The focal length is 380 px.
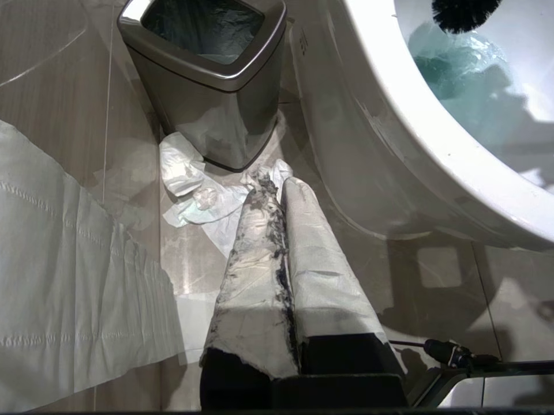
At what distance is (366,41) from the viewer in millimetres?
236

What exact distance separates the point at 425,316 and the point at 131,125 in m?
0.62

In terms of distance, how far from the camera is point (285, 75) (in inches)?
34.96

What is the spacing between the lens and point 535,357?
0.69 meters

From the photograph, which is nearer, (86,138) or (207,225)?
(86,138)

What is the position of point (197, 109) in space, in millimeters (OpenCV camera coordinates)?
(-132, -161, 609)

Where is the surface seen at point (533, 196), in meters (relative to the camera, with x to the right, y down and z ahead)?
(0.142, -0.006, 0.221)

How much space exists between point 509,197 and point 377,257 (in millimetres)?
550

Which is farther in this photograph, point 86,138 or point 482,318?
point 482,318

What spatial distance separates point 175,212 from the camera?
2.481ft

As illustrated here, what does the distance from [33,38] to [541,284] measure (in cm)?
89.9

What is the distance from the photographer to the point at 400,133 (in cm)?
23.2

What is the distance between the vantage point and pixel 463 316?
720 millimetres

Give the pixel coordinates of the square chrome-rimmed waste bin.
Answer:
(203, 58)

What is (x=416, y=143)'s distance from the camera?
0.22 meters

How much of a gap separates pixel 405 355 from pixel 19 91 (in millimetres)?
696

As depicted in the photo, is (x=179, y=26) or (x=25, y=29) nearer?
(x=25, y=29)

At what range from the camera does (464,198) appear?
8.72 inches
